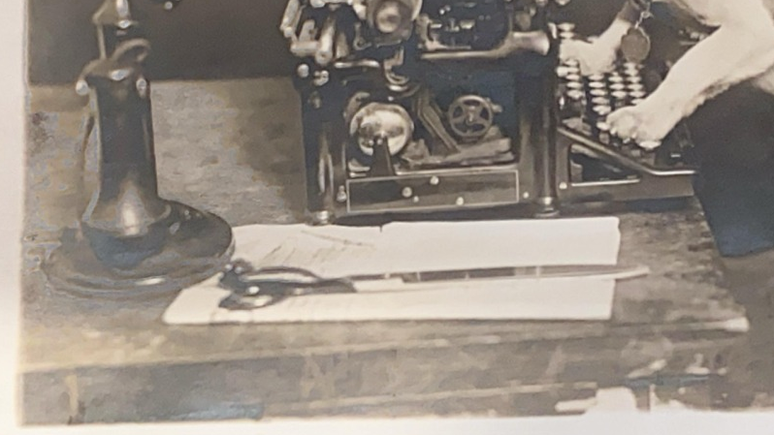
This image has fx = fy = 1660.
[request] How far is the paper on desk @ (424, 258) from me, looking through this camera?
[reply] Approximately 108.3 cm.
[request] Quick one: depth of the mechanical typewriter @ (456, 77)?
[reply] Its depth is about 107.5 cm.
[request] Camera-to-point (360, 161) range?
[reply] Around 108.2 cm.
[request] Tell me the distance between the camera and point (66, 256).
[reply] 108.8 cm, roughly.
[request] What distance separates point (318, 250) from the camera?
[reply] Its depth is about 108.4 cm.
